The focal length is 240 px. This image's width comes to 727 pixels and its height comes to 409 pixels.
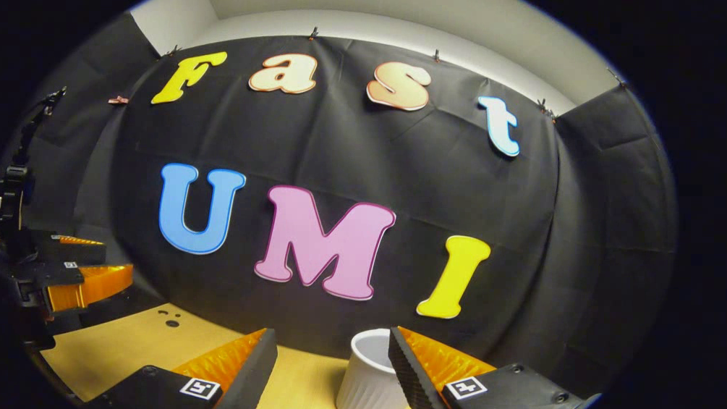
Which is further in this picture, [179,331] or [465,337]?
[465,337]

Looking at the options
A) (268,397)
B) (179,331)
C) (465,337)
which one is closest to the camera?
(268,397)

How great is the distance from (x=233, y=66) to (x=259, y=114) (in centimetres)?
29.9

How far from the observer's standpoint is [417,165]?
0.64 m

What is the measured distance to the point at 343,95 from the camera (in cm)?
63.5

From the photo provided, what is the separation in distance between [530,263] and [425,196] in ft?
1.71

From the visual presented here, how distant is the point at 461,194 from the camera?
0.65 meters

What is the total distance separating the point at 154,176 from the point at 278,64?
611 mm

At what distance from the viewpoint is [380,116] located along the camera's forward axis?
0.64 metres

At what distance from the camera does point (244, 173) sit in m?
0.60

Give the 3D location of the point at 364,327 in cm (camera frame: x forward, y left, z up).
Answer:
(61.4, -1.3, -42.2)

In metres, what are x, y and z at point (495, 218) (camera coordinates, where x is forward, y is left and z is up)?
(0.656, -0.423, -0.036)

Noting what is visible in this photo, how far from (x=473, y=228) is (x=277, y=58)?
913 millimetres

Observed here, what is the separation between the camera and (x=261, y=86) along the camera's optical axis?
0.61 m

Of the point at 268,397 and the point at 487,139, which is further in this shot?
the point at 487,139

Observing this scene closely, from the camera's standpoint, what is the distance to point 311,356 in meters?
0.59

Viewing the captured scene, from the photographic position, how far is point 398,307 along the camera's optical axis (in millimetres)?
622
